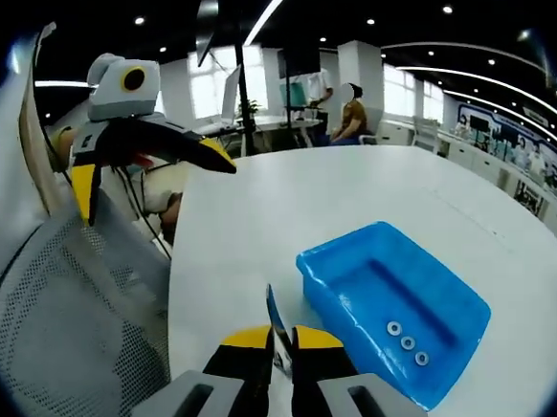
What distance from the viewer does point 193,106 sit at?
333.9 centimetres

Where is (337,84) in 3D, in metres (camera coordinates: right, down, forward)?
(1.289, -2.820, 3.792)

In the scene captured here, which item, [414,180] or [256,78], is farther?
[256,78]

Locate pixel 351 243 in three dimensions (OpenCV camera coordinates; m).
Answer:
(0.075, 0.035, 0.196)

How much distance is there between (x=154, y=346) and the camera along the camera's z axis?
0.146m

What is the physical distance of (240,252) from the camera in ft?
0.858

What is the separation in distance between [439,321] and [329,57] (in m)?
4.980

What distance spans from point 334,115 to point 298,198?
4231mm

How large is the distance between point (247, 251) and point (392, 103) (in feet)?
17.746

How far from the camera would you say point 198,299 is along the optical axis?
194 millimetres

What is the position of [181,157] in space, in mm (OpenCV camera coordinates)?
(-100, -55, 188)

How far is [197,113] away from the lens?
342.1 centimetres

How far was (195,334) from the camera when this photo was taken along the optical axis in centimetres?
15.6

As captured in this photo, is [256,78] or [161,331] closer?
[161,331]

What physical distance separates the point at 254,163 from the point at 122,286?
528 mm

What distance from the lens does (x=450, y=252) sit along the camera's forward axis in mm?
222

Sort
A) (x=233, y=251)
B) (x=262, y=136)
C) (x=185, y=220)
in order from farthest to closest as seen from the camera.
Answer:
(x=262, y=136) → (x=185, y=220) → (x=233, y=251)

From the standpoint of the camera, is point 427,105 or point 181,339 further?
point 427,105

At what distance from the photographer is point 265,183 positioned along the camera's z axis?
471 mm

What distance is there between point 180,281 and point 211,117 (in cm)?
401.0

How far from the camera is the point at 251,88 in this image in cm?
353.3

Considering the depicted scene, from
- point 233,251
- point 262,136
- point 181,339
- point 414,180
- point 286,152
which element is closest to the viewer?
point 181,339

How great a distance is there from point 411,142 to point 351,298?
10.222ft
